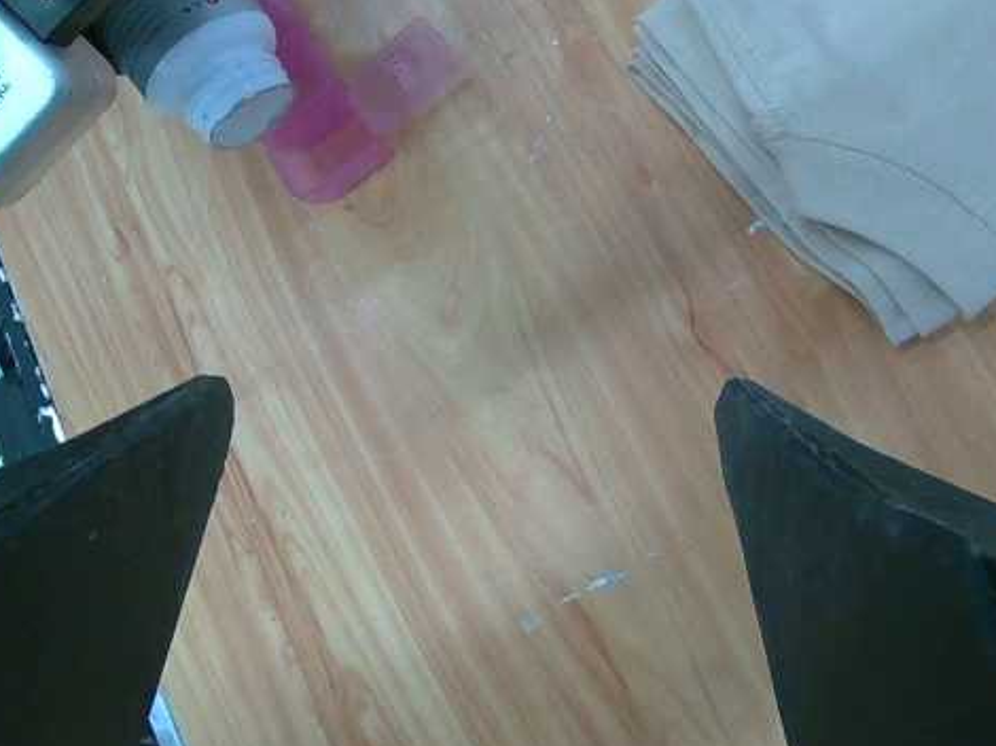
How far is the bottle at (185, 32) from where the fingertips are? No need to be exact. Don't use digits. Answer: one hundred eighty-two millimetres
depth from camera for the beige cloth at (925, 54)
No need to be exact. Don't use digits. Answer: two hundred fifty-five millimetres
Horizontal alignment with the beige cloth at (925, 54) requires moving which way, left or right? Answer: right
